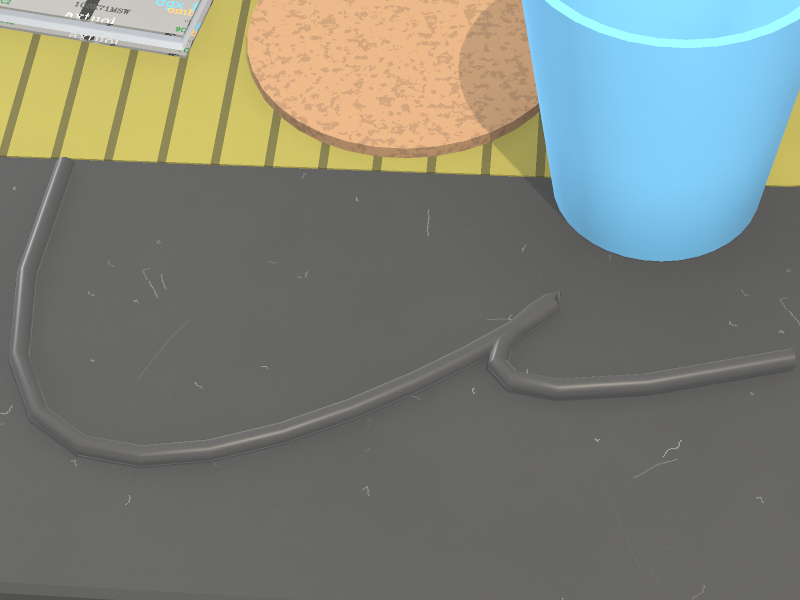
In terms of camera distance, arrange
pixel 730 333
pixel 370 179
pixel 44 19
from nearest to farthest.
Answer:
pixel 730 333 < pixel 370 179 < pixel 44 19

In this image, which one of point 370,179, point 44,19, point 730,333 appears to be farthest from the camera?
point 44,19

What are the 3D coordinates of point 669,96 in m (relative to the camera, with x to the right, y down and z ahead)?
(0.068, -0.051, 0.538)

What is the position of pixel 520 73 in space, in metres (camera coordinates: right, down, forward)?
(0.037, -0.069, 0.646)

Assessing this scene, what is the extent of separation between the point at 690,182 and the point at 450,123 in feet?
0.302

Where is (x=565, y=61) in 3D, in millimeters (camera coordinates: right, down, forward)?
(42, -61, 546)

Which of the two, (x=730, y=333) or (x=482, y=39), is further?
(x=482, y=39)

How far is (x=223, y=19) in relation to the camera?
2.206 feet

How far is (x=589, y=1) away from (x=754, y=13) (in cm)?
4.6

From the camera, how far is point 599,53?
533 millimetres

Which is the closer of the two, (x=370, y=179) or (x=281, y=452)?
(x=281, y=452)

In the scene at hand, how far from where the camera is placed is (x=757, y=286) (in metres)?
0.594

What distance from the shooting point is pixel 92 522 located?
1.798 feet

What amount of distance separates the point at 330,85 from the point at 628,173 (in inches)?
4.59

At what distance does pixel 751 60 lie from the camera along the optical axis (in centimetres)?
53.0

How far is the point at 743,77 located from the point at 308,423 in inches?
5.66

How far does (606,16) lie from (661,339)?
0.316 feet

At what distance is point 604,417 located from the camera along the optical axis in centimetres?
56.5

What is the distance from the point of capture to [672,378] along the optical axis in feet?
1.859

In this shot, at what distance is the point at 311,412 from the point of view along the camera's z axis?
56.3 cm

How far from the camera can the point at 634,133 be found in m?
0.553

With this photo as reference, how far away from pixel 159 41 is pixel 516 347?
162 millimetres

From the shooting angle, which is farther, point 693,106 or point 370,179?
point 370,179
